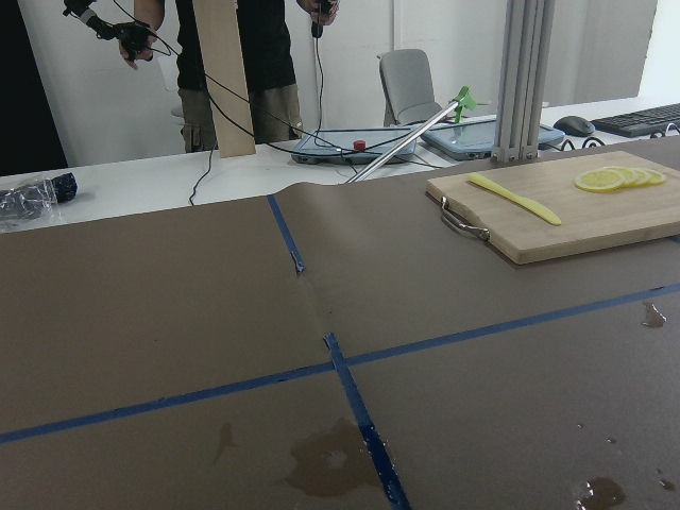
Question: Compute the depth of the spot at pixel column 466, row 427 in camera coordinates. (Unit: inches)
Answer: approx. 13 in

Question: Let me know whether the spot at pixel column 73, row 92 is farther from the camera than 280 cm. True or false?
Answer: false

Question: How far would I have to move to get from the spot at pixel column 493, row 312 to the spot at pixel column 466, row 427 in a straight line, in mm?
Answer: approx. 138 mm

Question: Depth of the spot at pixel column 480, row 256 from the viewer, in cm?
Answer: approx. 53 cm

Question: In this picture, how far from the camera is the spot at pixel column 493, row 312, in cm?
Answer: approx. 44 cm

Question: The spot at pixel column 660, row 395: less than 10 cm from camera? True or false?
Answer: false

